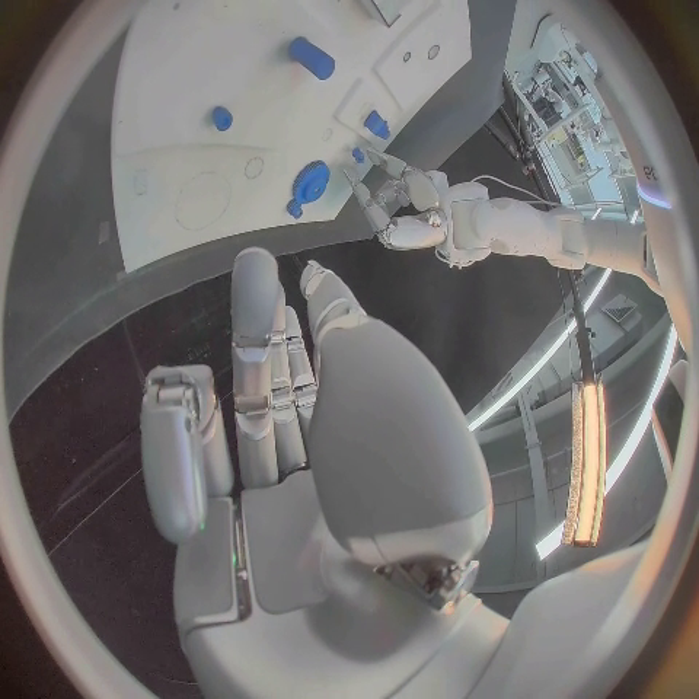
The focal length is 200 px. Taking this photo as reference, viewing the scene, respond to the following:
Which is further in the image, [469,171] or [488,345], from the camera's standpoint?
[488,345]

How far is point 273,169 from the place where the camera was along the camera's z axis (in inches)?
7.58

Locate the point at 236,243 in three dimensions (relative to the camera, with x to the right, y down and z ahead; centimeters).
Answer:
(-15.9, -12.7, 25.6)

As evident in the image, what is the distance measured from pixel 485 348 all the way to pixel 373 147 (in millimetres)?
966

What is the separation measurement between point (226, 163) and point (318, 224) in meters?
0.271

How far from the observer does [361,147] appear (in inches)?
9.91

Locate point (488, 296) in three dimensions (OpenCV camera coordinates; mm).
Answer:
(712, -204, 787)

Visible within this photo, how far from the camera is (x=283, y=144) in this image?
0.169m

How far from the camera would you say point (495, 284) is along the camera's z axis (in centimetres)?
75.9

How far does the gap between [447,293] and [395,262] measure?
27.8 centimetres

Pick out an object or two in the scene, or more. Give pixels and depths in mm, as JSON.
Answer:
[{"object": "knob", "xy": [307, 181], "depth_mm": 234}]

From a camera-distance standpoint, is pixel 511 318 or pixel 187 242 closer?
pixel 187 242

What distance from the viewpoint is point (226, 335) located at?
2.260ft

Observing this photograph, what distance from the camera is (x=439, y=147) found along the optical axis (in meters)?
0.394

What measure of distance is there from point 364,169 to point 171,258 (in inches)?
13.44

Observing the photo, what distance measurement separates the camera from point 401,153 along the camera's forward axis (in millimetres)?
329

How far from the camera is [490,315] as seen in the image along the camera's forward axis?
0.813m

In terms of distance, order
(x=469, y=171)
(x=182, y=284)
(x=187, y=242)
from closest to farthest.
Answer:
(x=187, y=242), (x=182, y=284), (x=469, y=171)
